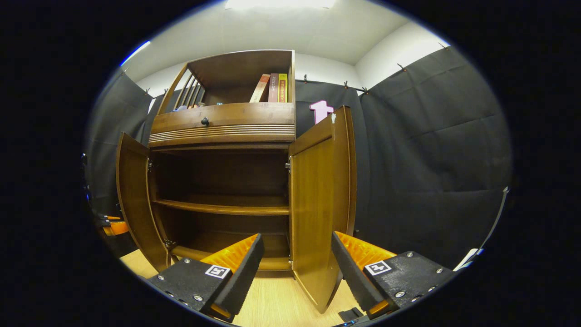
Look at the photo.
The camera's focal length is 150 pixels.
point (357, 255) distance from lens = 87 mm
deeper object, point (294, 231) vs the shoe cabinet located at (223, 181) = the shoe cabinet located at (223, 181)
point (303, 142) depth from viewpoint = 317 mm
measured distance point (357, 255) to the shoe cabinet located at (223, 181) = 832 mm
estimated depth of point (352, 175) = 155 mm
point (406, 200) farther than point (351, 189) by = 545 mm
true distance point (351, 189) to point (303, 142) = 191 mm
